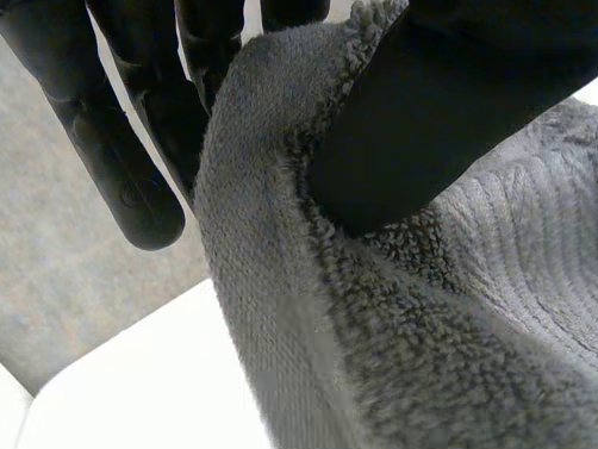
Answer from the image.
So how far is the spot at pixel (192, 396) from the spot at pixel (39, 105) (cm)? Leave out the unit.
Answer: 38.4
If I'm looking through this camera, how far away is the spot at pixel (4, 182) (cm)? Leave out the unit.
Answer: 55.0
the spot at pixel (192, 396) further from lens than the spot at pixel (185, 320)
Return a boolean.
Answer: False
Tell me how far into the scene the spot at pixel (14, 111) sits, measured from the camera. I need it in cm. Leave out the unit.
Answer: 53.7
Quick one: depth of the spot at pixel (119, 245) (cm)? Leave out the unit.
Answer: 61.3
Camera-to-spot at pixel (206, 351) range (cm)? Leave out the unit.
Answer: 50.8
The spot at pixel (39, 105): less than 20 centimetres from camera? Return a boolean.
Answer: False
